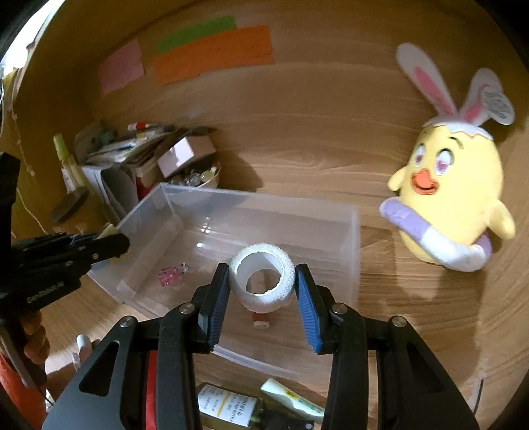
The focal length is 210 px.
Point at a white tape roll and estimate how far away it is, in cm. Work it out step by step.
Pixel: (258, 257)
Edges: (262, 243), (262, 313)
Size in the image = 313 - 243 = 70 px
Actual size ≈ 4.2 cm
Distance = focal length × actual size / size in the image = 210 × 4.2 / 70 = 12.6 cm
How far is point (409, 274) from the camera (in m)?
0.198
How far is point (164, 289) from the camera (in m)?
0.226
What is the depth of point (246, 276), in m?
0.125
